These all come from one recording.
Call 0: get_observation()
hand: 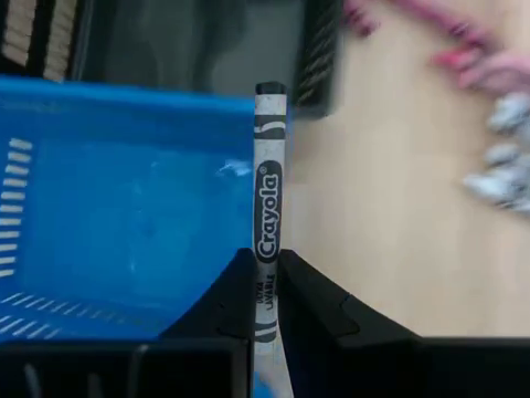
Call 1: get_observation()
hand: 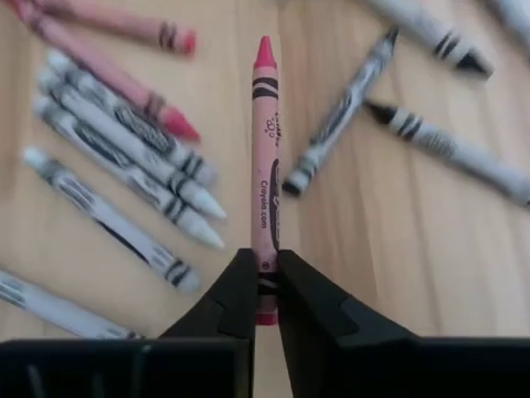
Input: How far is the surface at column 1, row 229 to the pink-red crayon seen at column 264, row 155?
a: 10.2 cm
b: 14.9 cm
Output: a
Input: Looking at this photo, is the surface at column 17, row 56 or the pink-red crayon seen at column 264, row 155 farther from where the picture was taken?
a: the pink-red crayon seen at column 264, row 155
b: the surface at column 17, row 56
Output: b
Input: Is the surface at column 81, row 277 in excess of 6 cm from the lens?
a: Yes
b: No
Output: a
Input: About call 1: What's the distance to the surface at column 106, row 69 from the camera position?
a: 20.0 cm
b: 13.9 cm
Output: b
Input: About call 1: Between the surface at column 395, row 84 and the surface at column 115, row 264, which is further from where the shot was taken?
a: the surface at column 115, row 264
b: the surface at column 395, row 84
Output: b
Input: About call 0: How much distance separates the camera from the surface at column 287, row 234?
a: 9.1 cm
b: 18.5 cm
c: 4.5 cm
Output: b
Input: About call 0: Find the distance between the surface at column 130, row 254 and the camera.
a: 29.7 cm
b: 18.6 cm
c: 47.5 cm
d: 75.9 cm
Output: b
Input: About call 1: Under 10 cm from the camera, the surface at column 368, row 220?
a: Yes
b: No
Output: b
